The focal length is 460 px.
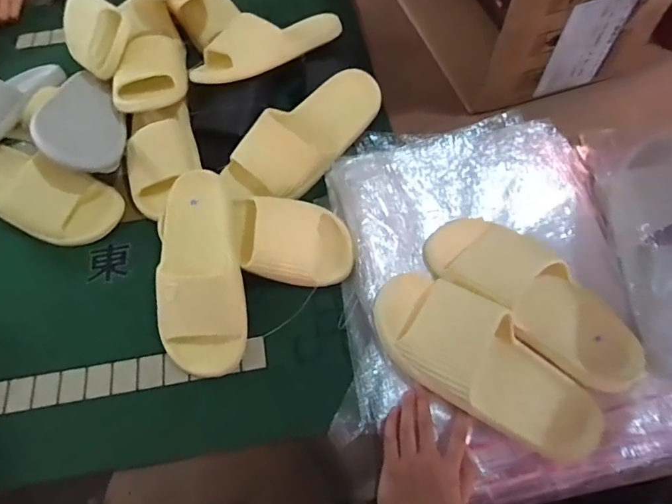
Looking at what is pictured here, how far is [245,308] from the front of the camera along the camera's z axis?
559 millimetres

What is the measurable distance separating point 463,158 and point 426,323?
0.789 feet

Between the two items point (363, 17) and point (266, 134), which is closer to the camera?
point (266, 134)

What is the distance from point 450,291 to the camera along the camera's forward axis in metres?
0.52

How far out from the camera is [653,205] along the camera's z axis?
525 mm

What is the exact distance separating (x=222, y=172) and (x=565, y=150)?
0.48 metres

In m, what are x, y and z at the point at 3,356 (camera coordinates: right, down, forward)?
(-0.395, 0.124, 0.552)

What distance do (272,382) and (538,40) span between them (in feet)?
1.89

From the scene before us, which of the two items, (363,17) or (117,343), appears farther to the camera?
(363,17)

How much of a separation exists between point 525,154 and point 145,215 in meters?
0.52

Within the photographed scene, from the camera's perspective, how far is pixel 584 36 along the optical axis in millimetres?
640

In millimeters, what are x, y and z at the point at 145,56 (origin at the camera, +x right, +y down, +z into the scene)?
(-268, -275, 652)

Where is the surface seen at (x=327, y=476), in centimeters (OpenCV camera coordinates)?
(-0.9, 24.3, 49.9)

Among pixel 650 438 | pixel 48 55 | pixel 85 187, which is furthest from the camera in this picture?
pixel 48 55

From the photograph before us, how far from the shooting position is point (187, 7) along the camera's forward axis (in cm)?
75.5

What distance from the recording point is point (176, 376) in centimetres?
54.9

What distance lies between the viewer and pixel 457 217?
0.59m

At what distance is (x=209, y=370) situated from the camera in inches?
20.96

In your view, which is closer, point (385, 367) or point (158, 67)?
point (385, 367)

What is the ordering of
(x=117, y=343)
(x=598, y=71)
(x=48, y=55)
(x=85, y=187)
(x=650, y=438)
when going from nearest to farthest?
(x=650, y=438)
(x=117, y=343)
(x=85, y=187)
(x=598, y=71)
(x=48, y=55)

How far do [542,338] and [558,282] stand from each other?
6.8 centimetres

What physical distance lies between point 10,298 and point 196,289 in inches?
10.01

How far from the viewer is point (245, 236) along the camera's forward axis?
0.60 meters
